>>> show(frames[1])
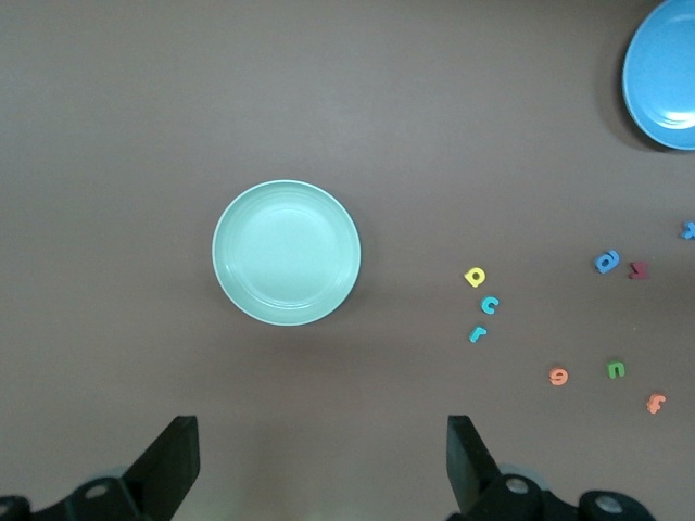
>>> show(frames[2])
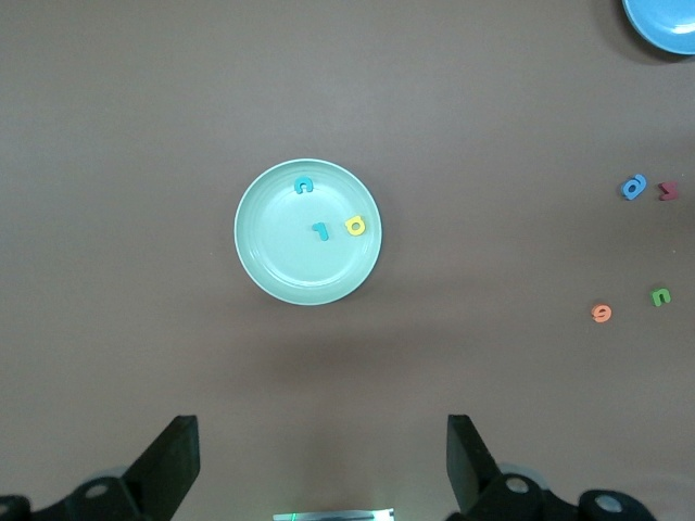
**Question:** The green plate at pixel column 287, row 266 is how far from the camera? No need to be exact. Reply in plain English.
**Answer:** About 592 millimeters from the camera.

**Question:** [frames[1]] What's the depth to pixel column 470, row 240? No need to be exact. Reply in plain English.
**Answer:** Pixel column 470, row 240 sits about 594 millimeters away.

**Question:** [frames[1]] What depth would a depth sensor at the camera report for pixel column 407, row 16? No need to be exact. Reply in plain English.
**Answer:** 539 millimeters from the camera.

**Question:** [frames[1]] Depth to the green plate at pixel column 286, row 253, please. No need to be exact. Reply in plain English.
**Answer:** I'd say 584 millimeters.

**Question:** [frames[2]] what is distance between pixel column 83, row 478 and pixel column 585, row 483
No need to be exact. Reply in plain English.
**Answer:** About 803 millimeters, straight-line.

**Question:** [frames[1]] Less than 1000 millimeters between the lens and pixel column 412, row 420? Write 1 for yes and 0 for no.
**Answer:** 1

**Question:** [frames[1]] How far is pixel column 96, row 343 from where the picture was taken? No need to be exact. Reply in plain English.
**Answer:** 605 millimeters.

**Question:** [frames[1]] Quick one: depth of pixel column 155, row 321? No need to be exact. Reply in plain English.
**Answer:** Pixel column 155, row 321 sits about 602 millimeters away.

